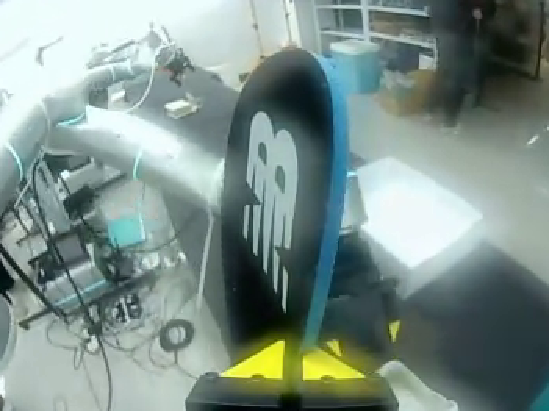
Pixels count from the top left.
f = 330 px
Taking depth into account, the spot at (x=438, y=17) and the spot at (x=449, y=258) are 304.2 cm apart.
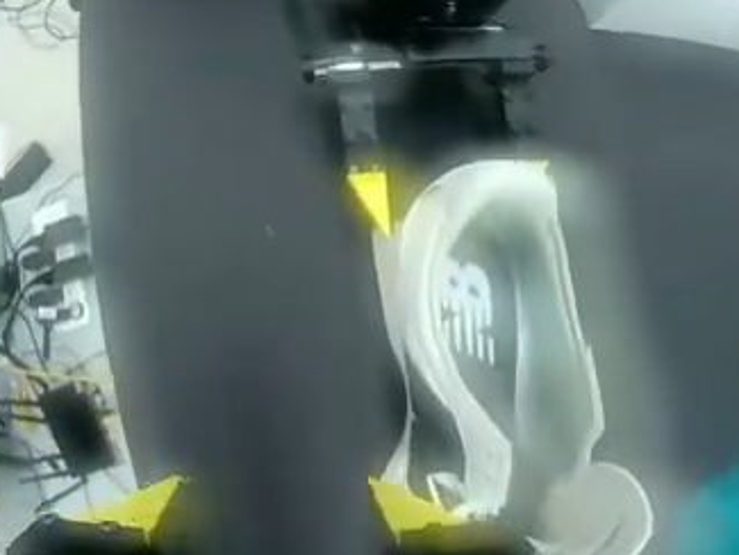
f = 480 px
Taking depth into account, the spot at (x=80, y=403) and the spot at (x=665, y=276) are 100.3 cm apart.
